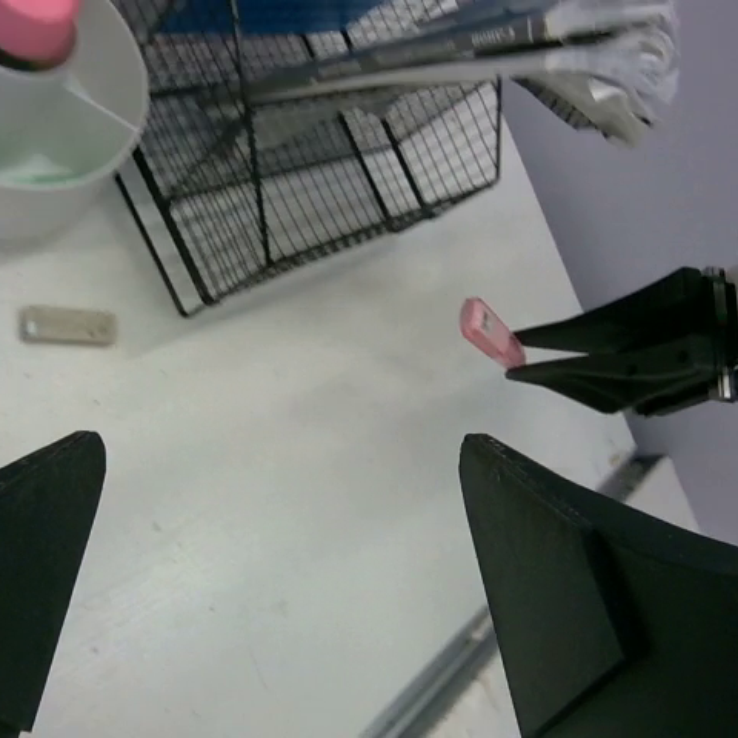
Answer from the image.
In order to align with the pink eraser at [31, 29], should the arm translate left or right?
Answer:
I'm going with left.
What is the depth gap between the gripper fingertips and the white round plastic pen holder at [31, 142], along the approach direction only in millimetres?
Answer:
228mm along the approach axis.
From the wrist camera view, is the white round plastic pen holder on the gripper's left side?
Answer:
Yes
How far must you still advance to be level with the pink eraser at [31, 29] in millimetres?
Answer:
Something like 196mm.
